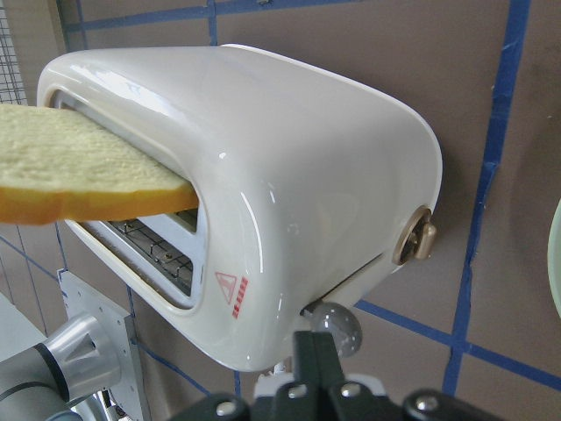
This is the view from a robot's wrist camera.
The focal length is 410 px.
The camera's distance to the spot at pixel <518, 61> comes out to 22.3 cm.
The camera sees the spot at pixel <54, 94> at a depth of 24.2 cm.
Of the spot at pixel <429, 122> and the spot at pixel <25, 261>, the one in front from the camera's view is the spot at pixel <429, 122>.
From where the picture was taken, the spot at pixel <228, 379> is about 52.6 cm away.
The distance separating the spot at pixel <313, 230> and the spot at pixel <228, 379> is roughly 43.0 cm.
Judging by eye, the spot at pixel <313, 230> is 16.3 cm from the camera.
